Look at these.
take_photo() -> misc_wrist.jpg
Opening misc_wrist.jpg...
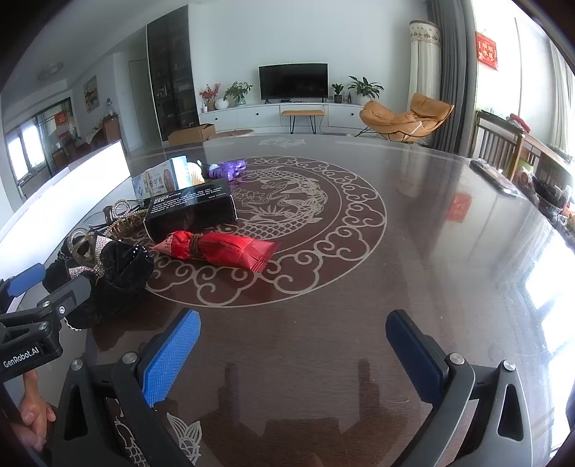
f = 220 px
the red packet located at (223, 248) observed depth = 0.200 m.
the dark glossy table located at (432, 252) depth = 0.223 m.
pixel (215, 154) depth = 0.518 m.
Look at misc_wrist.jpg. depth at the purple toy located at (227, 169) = 0.365 m.
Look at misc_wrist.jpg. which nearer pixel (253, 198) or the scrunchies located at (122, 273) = The scrunchies located at (122, 273).
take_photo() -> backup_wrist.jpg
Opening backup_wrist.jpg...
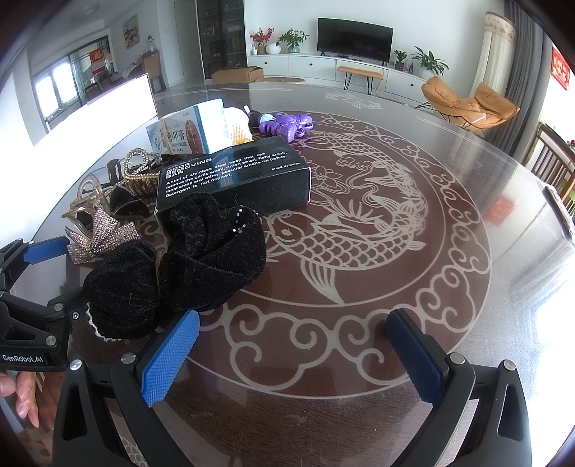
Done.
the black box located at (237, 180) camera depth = 0.147 m.
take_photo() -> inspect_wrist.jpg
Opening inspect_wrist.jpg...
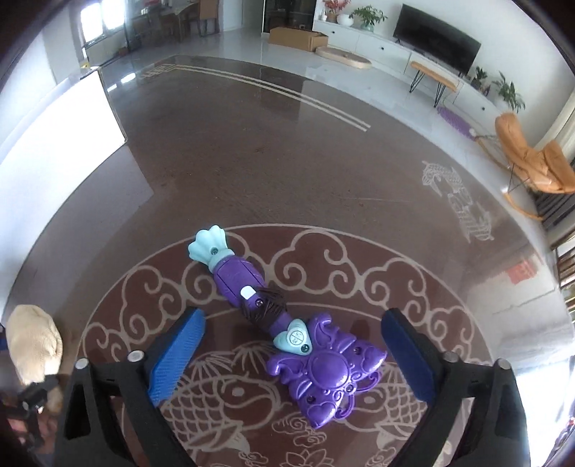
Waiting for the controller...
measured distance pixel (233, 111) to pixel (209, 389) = 0.287 m.
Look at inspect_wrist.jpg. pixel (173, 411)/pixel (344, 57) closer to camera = Pixel (173, 411).
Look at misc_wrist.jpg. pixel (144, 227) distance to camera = 0.286 m.
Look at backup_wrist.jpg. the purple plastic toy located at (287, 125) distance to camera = 0.238 m.
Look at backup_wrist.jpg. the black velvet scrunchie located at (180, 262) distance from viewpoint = 0.102 m.
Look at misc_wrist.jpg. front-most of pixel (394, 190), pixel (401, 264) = Pixel (401, 264).
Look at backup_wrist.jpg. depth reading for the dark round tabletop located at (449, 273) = 0.145 m.
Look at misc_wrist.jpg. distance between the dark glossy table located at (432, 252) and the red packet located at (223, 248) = 0.229 m.
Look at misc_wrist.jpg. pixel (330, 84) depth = 2.369 m.
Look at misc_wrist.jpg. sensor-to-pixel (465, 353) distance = 0.129 m.
